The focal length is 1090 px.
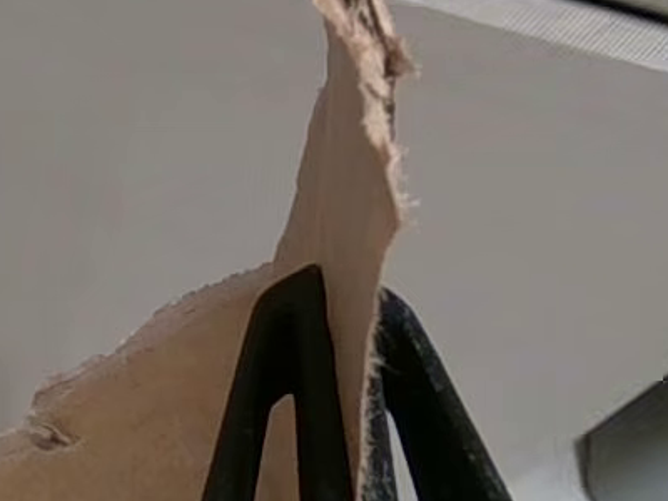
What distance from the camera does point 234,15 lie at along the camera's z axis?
0.317 meters

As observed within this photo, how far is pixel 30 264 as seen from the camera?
47.5 centimetres

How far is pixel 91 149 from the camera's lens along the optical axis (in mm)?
387

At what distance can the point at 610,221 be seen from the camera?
0.386m

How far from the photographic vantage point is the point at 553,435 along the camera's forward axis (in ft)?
1.838

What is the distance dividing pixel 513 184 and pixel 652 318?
107 millimetres

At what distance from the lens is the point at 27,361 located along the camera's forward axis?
0.579m

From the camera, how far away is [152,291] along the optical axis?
480 millimetres

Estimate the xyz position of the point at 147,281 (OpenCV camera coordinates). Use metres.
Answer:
(-0.083, 0.014, 0.472)

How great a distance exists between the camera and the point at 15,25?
0.332 m

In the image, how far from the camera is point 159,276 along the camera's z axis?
46.7cm

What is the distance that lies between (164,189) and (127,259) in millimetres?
66

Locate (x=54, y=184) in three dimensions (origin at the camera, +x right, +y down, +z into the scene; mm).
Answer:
(-108, -25, 412)

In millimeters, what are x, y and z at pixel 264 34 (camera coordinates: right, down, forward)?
(-21, -62, 322)
